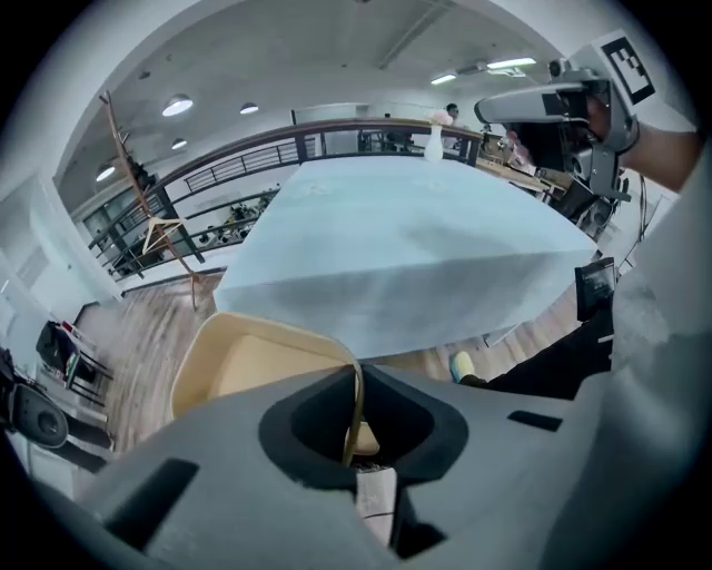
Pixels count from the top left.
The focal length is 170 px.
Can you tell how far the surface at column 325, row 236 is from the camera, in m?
0.241 meters
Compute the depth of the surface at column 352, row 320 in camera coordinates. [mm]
260 millimeters
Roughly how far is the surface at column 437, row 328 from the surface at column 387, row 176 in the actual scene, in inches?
18.8 inches
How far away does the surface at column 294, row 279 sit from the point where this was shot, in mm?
183 millimeters
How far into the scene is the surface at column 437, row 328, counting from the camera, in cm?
34.5 centimeters
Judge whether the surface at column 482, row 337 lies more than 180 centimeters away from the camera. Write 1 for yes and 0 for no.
0
